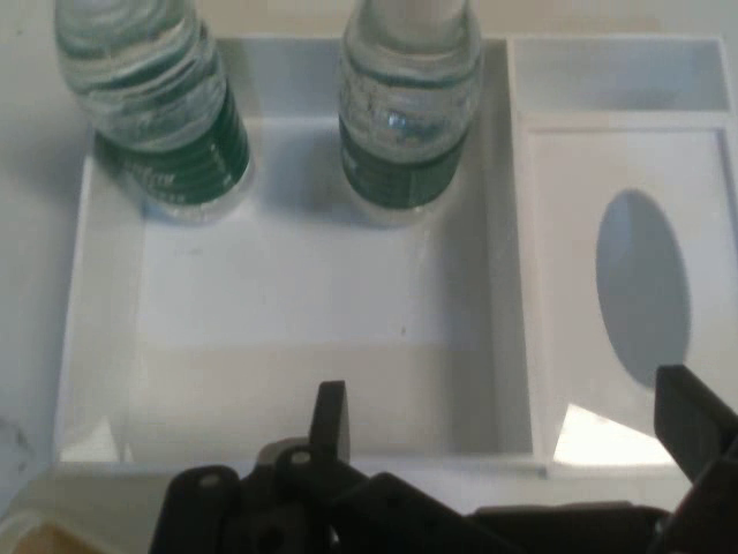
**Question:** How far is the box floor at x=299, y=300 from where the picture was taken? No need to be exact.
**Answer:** approximately 38 centimeters

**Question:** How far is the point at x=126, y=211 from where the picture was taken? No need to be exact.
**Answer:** approximately 35 centimeters

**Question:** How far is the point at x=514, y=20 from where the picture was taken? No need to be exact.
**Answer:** approximately 43 centimeters

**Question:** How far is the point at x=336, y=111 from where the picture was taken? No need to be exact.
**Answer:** approximately 40 centimeters

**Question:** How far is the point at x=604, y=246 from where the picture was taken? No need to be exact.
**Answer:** approximately 32 centimeters

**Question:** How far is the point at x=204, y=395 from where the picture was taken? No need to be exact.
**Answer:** approximately 36 centimeters

